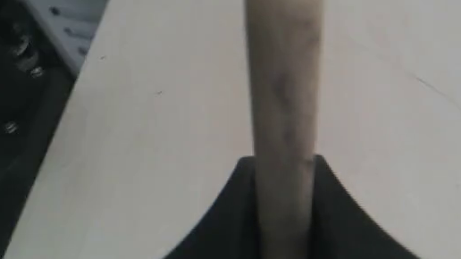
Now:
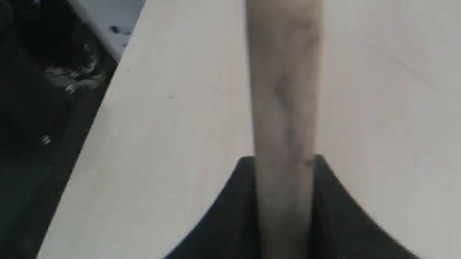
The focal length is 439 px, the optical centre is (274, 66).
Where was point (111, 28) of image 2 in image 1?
[50, 9]
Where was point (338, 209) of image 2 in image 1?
on the gripper
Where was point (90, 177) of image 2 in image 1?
[65, 174]
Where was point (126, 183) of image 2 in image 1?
[113, 182]
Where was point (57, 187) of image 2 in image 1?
[24, 185]
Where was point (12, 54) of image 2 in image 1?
out of view
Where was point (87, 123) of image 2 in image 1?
[57, 111]
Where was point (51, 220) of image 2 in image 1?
[16, 223]
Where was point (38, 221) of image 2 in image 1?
out of view
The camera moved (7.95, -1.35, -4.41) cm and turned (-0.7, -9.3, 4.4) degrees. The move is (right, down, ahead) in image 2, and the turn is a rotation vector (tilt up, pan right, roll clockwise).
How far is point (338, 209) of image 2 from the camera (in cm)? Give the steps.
In image 1: it moves with the camera, so can't triangulate
Estimated depth ≈ 8.8 cm
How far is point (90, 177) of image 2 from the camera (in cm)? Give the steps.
In image 1: (65, 174)
Lens distortion: small
With the camera's turn undone = (65, 174) rotated by (0.7, 9.3, -4.4) degrees = (155, 174)
Disparity in x = 155 − 90 = 65 px
Pixels from centre = 155 − 274 = -119 px
Depth = (focal length × move right − pixels from centre × move ahead) ÷ disparity = (439 × 7.95 − (-119) × (-4.41)) ÷ 65 = (3490.05 − 524.79) ÷ 65 = 2965.26 ÷ 65 = 45.6 cm
